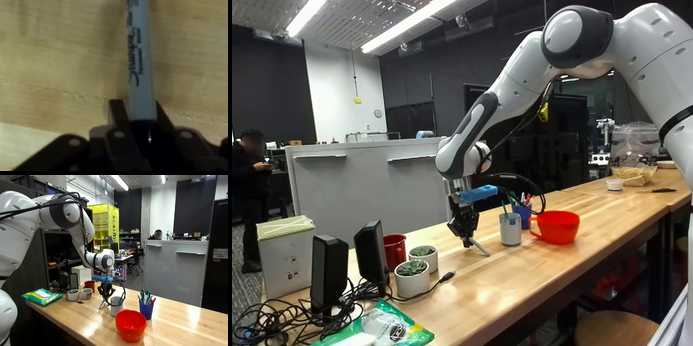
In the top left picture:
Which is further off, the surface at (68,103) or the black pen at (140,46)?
The surface at (68,103).
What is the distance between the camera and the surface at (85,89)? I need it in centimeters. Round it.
18 cm.
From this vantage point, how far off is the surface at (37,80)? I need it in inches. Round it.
7 in.
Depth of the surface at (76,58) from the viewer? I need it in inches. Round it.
7 in.
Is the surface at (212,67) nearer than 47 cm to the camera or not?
Yes.
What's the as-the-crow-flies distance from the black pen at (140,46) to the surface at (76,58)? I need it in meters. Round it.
0.04 m.
